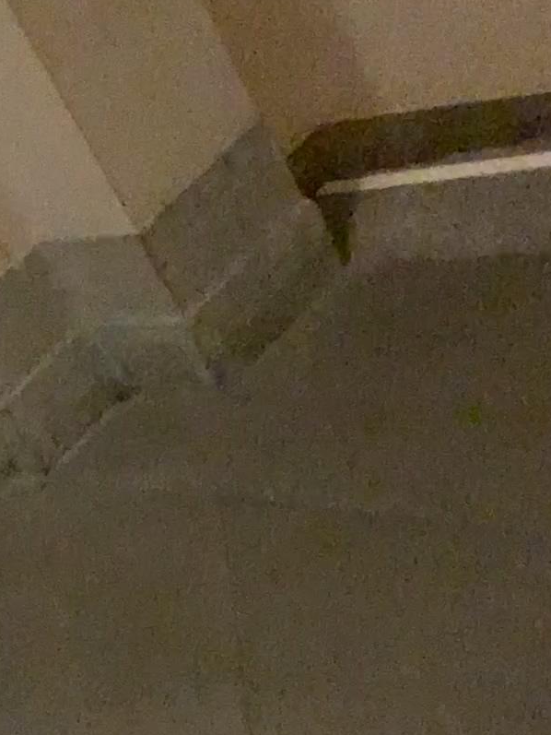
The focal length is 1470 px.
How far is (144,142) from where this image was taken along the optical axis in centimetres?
253

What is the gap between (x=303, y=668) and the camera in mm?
1886

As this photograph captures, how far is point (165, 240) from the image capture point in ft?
8.48

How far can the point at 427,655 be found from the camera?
5.93 feet

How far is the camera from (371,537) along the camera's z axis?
2.07m

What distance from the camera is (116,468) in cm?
259

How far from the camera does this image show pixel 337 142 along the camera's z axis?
329cm

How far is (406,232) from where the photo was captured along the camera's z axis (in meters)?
2.84

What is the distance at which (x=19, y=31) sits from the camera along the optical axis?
2389mm
